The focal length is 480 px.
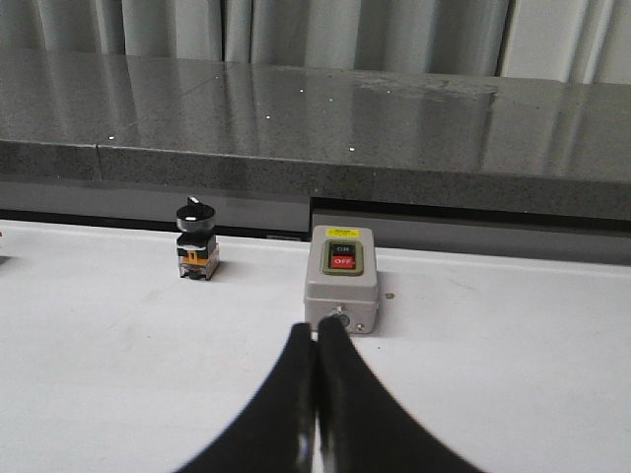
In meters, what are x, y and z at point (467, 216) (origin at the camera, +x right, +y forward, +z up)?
(0.166, 0.520, 0.009)

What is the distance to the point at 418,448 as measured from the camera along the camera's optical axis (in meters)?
0.07

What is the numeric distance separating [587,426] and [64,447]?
33.3 centimetres

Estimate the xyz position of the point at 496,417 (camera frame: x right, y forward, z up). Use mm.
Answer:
(124, 329, -129)

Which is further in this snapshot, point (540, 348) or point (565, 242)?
point (565, 242)

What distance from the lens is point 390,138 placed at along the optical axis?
1.899 ft

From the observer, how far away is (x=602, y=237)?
1.674ft

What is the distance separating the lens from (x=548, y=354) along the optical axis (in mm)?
389

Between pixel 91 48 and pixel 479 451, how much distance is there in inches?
45.45

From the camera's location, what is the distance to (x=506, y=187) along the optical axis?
1.579 feet

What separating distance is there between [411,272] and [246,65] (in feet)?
2.28

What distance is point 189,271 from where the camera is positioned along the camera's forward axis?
45.6 cm

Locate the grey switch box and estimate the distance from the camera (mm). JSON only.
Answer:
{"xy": [340, 288], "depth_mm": 377}

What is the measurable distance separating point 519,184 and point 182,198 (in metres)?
0.35

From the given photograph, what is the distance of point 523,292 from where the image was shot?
467 mm

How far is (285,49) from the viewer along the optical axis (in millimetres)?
1098

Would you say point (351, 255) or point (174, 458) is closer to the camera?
point (174, 458)

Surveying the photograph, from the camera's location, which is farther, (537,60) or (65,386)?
(537,60)
